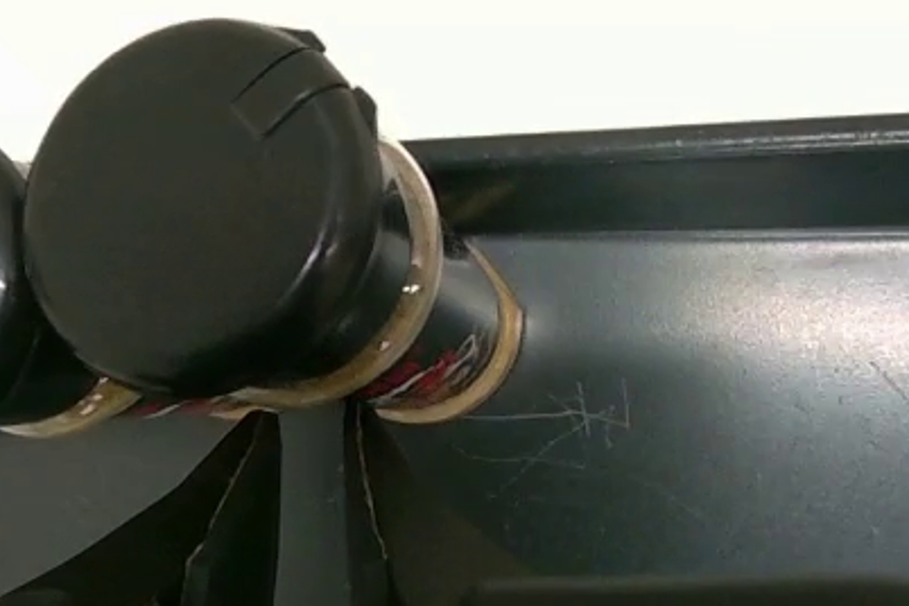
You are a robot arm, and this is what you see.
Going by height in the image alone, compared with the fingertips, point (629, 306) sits higher.
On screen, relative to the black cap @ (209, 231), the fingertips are lower.
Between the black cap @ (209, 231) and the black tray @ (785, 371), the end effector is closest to the black cap.
